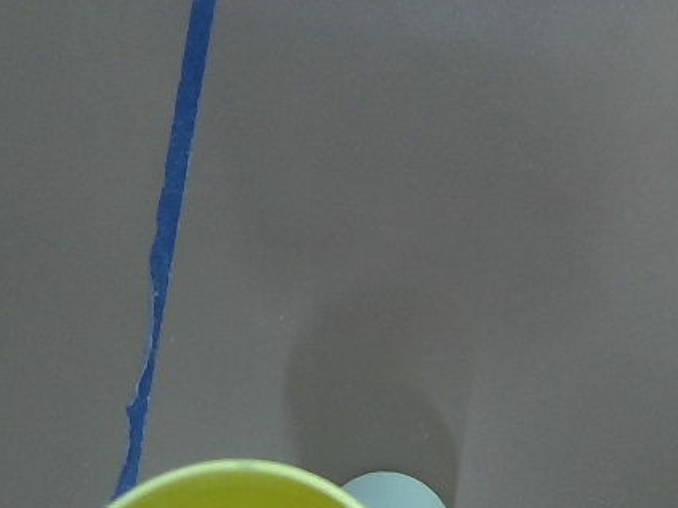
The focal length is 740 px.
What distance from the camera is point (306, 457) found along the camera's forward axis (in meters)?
0.322

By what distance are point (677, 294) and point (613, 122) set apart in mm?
79

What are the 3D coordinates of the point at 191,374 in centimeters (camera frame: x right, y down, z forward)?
(-6.3, 5.1, 32.1)

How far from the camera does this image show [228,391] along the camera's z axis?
321mm

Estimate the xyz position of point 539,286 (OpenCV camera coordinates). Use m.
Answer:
(0.086, 0.014, 0.316)

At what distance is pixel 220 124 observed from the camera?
0.315 metres

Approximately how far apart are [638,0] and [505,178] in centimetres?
9.4

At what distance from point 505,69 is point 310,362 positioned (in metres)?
0.150

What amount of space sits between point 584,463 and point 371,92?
0.605ft

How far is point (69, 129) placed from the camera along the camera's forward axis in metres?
0.316

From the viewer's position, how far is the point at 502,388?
0.319m

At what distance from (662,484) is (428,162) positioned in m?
0.173

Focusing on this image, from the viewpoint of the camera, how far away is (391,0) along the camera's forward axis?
0.311 meters

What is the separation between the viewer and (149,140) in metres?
0.315

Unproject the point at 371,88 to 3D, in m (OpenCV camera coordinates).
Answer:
(0.014, -0.070, 0.313)

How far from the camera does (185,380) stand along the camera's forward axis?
321mm

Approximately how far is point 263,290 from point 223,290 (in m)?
0.017

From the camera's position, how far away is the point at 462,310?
31.7 centimetres
